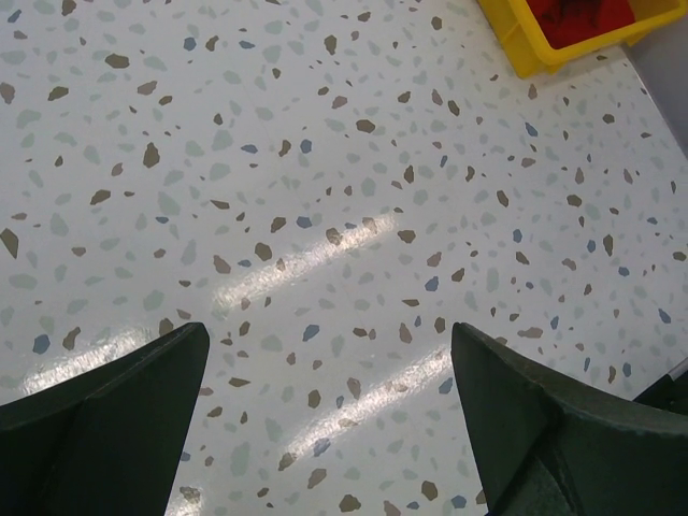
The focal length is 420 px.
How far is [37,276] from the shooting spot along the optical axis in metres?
0.350

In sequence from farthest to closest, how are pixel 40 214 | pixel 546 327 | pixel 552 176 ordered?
pixel 552 176 > pixel 546 327 > pixel 40 214

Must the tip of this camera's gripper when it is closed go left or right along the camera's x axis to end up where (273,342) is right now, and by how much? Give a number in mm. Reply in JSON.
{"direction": "left", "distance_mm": 63}

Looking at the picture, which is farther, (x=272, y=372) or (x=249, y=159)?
(x=249, y=159)

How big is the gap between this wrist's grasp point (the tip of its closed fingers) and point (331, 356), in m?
0.256

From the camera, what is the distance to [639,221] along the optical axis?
517mm

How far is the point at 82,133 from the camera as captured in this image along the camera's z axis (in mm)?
381

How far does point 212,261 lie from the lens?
0.386 metres

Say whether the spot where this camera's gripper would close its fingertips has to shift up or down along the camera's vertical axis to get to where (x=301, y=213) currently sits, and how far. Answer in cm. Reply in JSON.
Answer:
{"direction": "up", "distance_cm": 7.2}

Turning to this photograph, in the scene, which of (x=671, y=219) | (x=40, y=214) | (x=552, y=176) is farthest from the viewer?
(x=671, y=219)

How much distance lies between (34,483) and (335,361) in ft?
1.105

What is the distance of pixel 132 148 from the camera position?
1.276ft

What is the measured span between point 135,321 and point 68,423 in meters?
0.319

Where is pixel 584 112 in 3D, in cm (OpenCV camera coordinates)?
(29.9, -19.1, 53.1)

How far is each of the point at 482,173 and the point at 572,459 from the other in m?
0.442

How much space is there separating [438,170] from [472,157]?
4.8 cm

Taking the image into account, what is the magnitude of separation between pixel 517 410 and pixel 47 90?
0.468m

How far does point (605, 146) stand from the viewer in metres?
0.529

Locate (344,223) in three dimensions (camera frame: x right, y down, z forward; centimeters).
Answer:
(-0.6, -3.9, 42.4)

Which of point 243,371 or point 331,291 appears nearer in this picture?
point 243,371

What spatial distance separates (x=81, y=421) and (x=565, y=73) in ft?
2.058

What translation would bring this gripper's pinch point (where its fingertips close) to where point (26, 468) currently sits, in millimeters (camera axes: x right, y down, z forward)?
(-42, 7, -84)

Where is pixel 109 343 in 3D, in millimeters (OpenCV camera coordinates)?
(-205, 70, 353)

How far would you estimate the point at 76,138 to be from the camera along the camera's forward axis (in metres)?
0.379

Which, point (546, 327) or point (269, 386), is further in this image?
point (546, 327)

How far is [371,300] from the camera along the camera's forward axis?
16.36 inches

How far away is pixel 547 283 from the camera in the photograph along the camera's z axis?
46.8 centimetres
